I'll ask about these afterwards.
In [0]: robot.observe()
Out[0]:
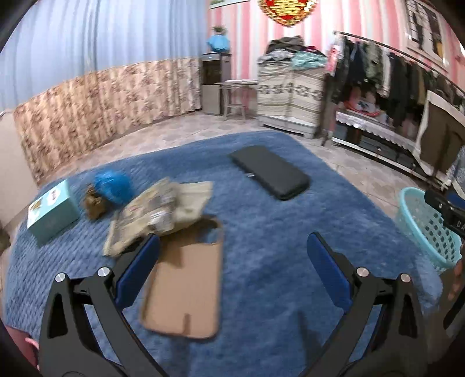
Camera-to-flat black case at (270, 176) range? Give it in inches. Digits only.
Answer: 12
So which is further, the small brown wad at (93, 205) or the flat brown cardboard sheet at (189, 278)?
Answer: small brown wad
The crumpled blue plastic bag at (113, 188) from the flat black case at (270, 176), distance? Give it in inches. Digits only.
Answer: 10
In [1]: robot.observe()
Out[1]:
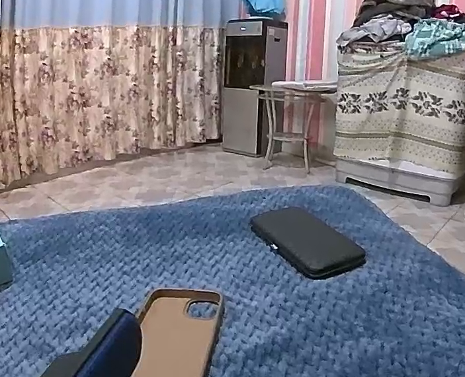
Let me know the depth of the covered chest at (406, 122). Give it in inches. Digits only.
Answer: 80
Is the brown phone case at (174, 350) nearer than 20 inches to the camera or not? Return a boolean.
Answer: true
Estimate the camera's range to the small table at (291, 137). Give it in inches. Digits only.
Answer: 112
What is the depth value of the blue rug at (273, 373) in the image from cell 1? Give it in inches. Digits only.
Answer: 11
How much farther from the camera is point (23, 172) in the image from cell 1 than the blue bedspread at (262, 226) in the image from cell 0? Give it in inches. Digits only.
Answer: 83
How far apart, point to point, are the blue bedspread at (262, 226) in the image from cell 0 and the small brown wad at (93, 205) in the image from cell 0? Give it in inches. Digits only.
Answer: 10
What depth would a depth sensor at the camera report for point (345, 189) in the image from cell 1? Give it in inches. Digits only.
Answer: 26
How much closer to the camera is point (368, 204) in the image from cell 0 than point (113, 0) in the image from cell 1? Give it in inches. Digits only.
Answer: 87
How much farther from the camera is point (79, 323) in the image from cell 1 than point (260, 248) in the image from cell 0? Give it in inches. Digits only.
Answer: 6
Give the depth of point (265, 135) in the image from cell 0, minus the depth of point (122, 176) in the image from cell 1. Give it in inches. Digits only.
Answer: -83
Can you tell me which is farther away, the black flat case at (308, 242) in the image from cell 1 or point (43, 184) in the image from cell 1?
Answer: point (43, 184) in the image from cell 1
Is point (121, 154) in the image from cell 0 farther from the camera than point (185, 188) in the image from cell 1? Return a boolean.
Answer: false
